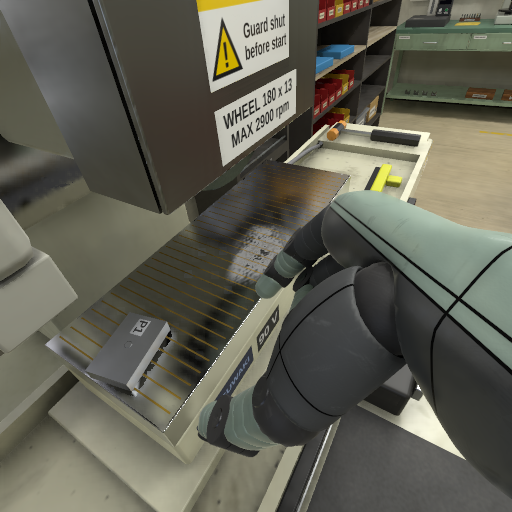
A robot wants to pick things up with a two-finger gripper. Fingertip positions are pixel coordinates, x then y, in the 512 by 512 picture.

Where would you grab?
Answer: [[102, 342], [163, 360]]

